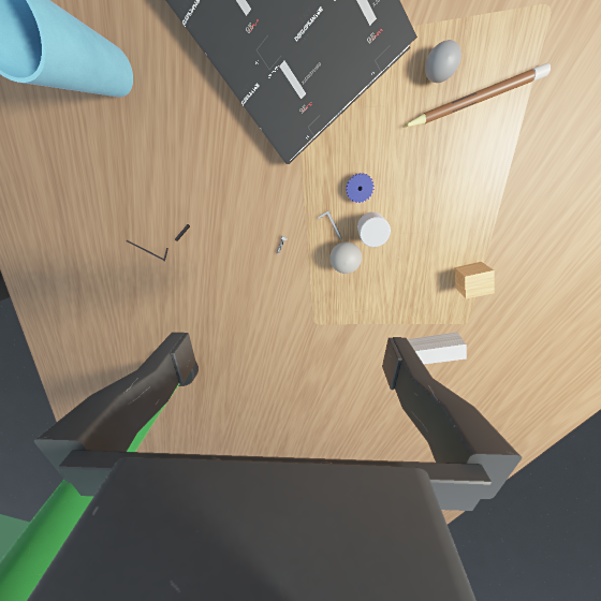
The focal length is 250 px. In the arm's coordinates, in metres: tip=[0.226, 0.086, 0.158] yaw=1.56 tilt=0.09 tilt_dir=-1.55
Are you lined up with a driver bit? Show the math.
Driver bit: at (181, 233)
Going straight down, the gripper lands at: (317, 237)
Offset right in the picture ≈ -0.202 m
Offset up in the picture ≈ -0.001 m
Picture right, in the arm's axes = (cos(yaw), sin(yaw)) = (cos(1.56), sin(1.56)) = (0.011, 1.000)
Picture up, in the arm's axes = (-sin(yaw), cos(yaw)) = (-1.000, 0.011)
Move = offset right · picture right + offset up · picture up = -0.202 · (0.011, 1.000) + (-0.001) · (-1.000, 0.011) = (-0.001, -0.202) m
Goal = tip + move = (0.226, 0.086) + (-0.001, -0.202) = (0.225, -0.116) m
Length of the move = √((-0.001)² + (-0.202)²) = 0.202 m
Lined up (within 0.02 m)? 0.202 ≥ 0.02, so no
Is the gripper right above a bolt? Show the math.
Bolt: at (281, 244)
Going straight down, the gripper lands at: (317, 237)
Offset right in the picture ≈ -0.051 m
Offset up in the picture ≈ -0.011 m
Picture right, in the arm's axes = (cos(yaw), sin(yaw)) = (cos(1.56), sin(1.56)) = (0.011, 1.000)
Picture up, in the arm's axes = (-sin(yaw), cos(yaw)) = (-1.000, 0.011)
Move = offset right · picture right + offset up · picture up = -0.051 · (0.011, 1.000) + (-0.011) · (-1.000, 0.011) = (0.010, -0.051) m
Goal = tip + move = (0.226, 0.086) + (0.010, -0.051) = (0.236, 0.035) m
Length of the move = √(0.010² + (-0.051)²) = 0.052 m
Lined up (within 0.02 m)? 0.052 ≥ 0.02, so no
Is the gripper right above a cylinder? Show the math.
Cylinder: at (374, 229)
Going straight down, the gripper lands at: (317, 237)
Offset right in the picture ≈ 0.070 m
Offset up in the picture ≈ 0.024 m
Picture right, in the arm's axes = (cos(yaw), sin(yaw)) = (cos(1.56), sin(1.56)) = (0.011, 1.000)
Picture up, in the arm's axes = (-sin(yaw), cos(yaw)) = (-1.000, 0.011)
Move = offset right · picture right + offset up · picture up = 0.070 · (0.011, 1.000) + 0.024 · (-1.000, 0.011) = (-0.023, 0.070) m
Goal = tip + move = (0.226, 0.086) + (-0.023, 0.070) = (0.203, 0.156) m
Length of the move = √((-0.023)² + 0.070²) = 0.074 m
Lined up (within 0.02 m)? 0.074 ≥ 0.02, so no
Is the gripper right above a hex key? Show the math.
Hex key: at (332, 221)
Going straight down, the gripper lands at: (317, 237)
Offset right in the picture ≈ 0.020 m
Offset up in the picture ≈ 0.023 m
Picture right, in the arm's axes = (cos(yaw), sin(yaw)) = (cos(1.56), sin(1.56)) = (0.011, 1.000)
Picture up, in the arm's axes = (-sin(yaw), cos(yaw)) = (-1.000, 0.011)
Move = offset right · picture right + offset up · picture up = 0.020 · (0.011, 1.000) + 0.023 · (-1.000, 0.011) = (-0.023, 0.020) m
Goal = tip + move = (0.226, 0.086) + (-0.023, 0.020) = (0.203, 0.106) m
Length of the move = √((-0.023)² + 0.020²) = 0.030 m
Lined up (within 0.02 m)? 0.030 ≥ 0.02, so no
